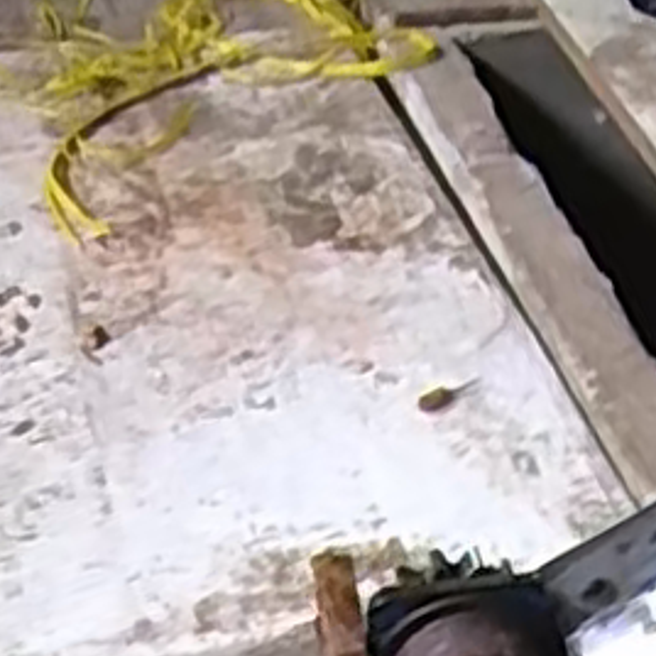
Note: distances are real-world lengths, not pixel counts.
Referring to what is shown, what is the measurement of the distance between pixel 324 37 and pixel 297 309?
0.543m

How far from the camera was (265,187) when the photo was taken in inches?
53.25

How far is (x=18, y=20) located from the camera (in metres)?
1.591

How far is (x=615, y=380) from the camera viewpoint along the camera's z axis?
1.110m

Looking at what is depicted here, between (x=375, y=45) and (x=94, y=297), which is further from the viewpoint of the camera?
(x=375, y=45)

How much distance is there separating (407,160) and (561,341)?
1.064ft

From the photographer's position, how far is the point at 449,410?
1077mm

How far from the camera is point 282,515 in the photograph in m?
0.980

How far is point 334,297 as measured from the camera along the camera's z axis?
1195mm

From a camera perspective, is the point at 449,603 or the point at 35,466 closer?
the point at 449,603

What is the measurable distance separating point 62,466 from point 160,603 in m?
0.153

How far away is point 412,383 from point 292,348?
101 mm

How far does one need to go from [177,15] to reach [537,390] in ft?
2.402

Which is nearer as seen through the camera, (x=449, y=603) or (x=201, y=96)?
(x=449, y=603)

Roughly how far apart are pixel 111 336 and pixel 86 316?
0.033m

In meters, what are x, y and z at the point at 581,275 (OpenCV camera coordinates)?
(0.218, -0.045, 1.211)

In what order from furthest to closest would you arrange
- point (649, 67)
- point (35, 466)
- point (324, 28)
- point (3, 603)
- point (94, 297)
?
point (324, 28) → point (649, 67) → point (94, 297) → point (35, 466) → point (3, 603)

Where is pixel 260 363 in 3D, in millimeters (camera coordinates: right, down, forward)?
(-53, 28, 1119)

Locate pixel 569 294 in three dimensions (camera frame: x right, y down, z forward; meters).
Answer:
(0.204, -0.028, 1.192)

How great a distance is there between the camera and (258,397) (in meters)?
1.087

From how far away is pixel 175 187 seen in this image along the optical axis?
1.345m

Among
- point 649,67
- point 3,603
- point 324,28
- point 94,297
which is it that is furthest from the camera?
point 324,28

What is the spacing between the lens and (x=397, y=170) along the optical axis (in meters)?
1.383
